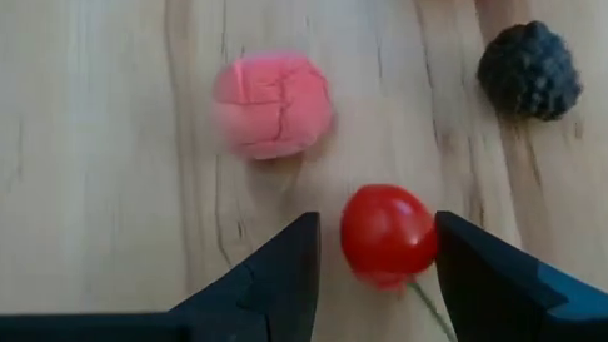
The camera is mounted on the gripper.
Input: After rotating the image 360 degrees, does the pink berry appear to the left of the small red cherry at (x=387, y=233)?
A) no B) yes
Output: B) yes
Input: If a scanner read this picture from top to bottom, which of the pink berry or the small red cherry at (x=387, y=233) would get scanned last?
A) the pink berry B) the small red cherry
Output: B) the small red cherry
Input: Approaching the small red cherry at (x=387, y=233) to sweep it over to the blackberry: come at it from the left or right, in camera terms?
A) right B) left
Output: B) left
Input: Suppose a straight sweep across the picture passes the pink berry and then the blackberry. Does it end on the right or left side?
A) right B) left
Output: A) right
